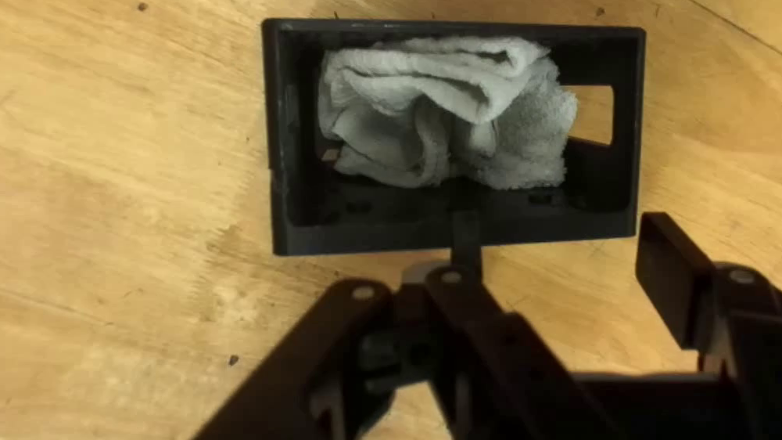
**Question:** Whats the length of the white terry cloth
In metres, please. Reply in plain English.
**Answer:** Probably 0.112 meters.

